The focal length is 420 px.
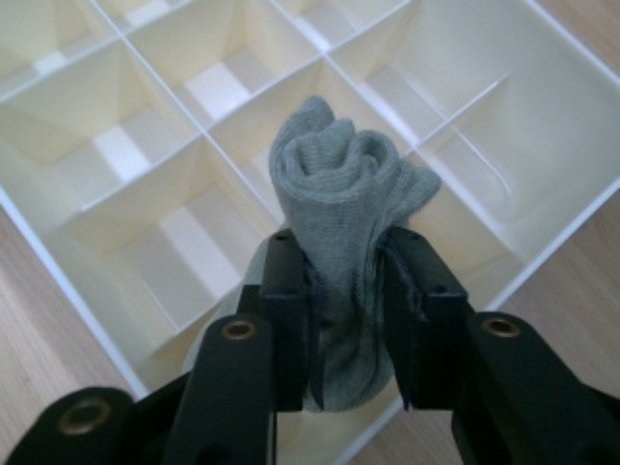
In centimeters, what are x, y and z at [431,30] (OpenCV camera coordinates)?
(6.1, -10.2, 21.1)

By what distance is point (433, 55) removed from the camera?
0.718ft

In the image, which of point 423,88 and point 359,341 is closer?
point 359,341

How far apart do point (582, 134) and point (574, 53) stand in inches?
1.33

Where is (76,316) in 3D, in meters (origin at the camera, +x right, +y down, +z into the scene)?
(-0.105, 0.038, 0.187)

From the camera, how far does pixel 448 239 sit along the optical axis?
0.195 meters

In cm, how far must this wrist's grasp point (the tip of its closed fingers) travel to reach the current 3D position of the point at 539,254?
6.9

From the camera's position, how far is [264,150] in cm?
21.6

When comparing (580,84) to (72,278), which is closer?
(72,278)

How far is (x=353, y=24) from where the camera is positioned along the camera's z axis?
0.245m

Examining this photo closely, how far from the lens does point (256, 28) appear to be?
21.6 centimetres

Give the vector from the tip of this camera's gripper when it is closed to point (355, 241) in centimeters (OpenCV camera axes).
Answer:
(0.2, -0.7, -2.2)

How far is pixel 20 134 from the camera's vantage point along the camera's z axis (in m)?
0.175

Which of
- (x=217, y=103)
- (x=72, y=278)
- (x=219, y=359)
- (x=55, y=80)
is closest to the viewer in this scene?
(x=219, y=359)

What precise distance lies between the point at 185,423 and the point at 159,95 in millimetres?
171

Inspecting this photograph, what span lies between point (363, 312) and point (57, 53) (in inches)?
8.84

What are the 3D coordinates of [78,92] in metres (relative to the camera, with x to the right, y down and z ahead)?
(-0.100, -0.061, 0.181)

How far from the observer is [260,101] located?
0.180m

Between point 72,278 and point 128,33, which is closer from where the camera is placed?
point 72,278

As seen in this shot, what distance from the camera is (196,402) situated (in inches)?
2.11

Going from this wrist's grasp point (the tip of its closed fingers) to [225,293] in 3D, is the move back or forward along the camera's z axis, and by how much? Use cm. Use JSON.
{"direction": "forward", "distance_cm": 8.3}

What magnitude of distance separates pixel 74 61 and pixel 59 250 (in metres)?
0.086

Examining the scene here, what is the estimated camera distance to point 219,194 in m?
0.209

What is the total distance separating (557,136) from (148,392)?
0.637ft

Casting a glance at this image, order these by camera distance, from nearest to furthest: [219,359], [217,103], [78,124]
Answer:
[219,359] < [78,124] < [217,103]

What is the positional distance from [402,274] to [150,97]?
7.01 inches

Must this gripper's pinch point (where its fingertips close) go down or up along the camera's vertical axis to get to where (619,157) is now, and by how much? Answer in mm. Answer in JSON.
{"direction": "up", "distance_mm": 37}
